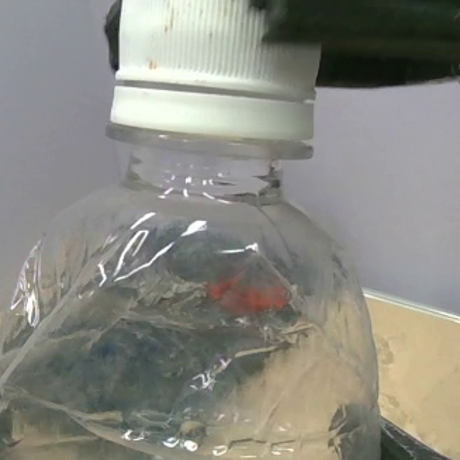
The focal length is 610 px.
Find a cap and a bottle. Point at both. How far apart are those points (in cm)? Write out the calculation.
Cap: pixel (210, 83), depth: about 8.4 cm
Bottle: pixel (172, 442), depth: about 9.0 cm
Offset across the image: about 5.1 cm
Depth offset = 9.0 - 8.4 = 0.6 cm
Total distance = sqrt(offset across the image^2 + depth offset^2) = sqrt(5.1^2 + 0.6^2) = 5.1 cm
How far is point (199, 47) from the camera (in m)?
0.08
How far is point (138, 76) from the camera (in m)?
0.09
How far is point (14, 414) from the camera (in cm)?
9.6
